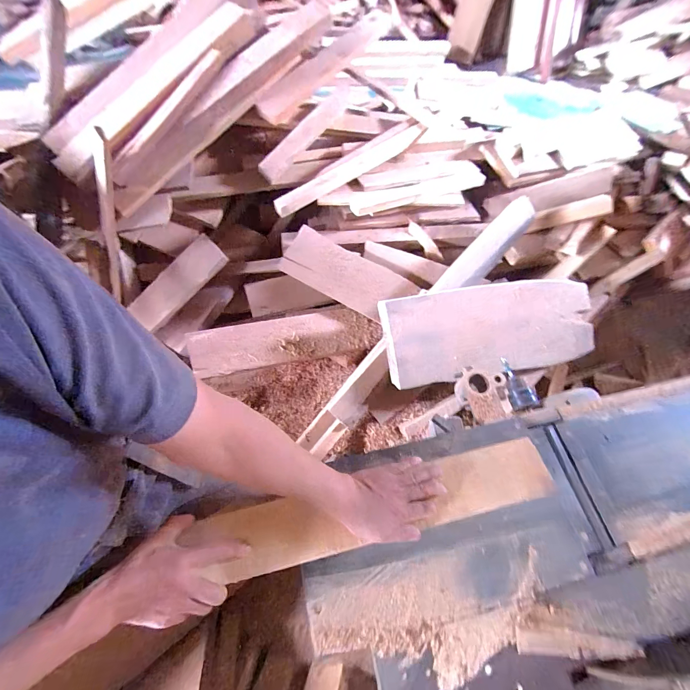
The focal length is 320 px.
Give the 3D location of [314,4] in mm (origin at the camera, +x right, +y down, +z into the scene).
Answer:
(-140, -1569, 1468)

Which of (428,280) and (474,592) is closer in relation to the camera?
(474,592)

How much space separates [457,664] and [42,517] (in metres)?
0.56

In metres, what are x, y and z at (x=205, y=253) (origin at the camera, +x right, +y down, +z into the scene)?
(-0.598, -0.392, 1.367)

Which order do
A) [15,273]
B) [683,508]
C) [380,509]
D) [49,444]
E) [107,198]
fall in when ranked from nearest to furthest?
[15,273]
[49,444]
[380,509]
[683,508]
[107,198]

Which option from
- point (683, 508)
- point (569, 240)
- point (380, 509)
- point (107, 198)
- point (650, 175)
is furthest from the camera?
point (650, 175)

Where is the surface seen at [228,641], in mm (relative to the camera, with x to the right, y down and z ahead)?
(-328, 835, 897)

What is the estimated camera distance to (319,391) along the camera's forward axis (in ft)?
4.47

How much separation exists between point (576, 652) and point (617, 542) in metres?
0.19

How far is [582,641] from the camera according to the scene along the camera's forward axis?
47.3 cm

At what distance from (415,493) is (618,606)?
35.3cm

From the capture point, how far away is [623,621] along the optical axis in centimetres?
48.7

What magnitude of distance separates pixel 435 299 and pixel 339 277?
376 millimetres

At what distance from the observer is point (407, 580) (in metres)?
0.51

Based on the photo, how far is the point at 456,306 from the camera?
1100mm

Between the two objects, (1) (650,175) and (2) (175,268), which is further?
(1) (650,175)

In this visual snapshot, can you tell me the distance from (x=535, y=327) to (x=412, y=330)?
0.46 m

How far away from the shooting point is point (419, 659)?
1.524 feet

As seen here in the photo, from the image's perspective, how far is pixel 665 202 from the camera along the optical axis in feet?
5.14

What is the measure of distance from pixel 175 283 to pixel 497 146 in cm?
158.8

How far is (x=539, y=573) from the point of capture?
1.701 ft

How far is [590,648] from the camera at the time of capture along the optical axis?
46.9cm
